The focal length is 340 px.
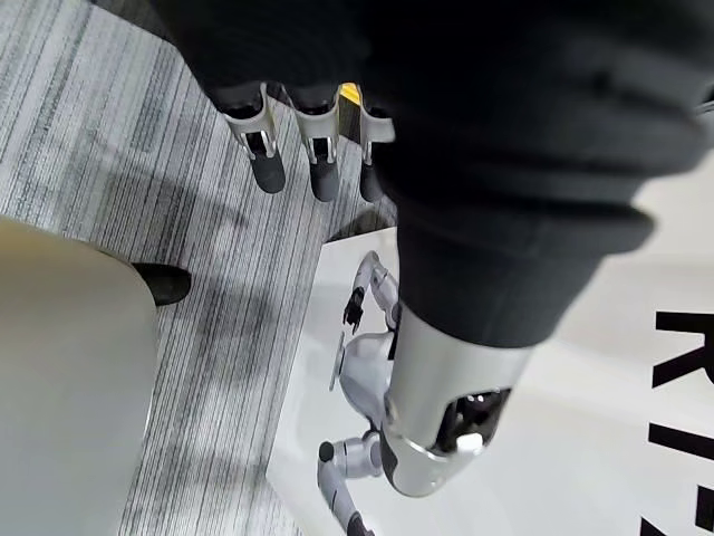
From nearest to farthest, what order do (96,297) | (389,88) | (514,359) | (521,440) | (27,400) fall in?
(389,88), (514,359), (27,400), (96,297), (521,440)

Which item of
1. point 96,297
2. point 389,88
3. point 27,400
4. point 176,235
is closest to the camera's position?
point 389,88

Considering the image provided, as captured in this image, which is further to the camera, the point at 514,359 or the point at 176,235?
the point at 176,235

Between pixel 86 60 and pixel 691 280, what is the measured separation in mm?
730

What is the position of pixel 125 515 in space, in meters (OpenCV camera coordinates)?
(-0.352, 0.343, 0.475)

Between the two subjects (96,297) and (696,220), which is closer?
(96,297)

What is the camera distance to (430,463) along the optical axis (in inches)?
4.25

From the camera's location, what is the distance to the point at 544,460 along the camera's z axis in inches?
9.28

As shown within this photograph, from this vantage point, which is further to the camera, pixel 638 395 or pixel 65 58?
pixel 65 58

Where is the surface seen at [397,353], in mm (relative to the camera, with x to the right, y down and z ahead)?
(8, 19, 86)

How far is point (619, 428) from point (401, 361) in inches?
8.07

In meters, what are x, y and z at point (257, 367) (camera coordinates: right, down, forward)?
(-0.195, 0.157, 0.583)

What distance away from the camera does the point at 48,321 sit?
12.8 centimetres

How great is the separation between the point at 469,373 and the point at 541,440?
0.210 metres

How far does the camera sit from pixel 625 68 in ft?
0.129

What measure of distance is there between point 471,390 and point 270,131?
4.89 inches

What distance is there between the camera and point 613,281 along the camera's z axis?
0.234 m

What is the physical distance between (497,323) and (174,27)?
81mm

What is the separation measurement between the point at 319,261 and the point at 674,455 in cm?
55.3

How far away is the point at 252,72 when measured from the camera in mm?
68

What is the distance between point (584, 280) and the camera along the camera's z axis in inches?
2.41

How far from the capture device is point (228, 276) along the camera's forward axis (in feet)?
1.849

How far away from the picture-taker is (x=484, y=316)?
0.066 meters
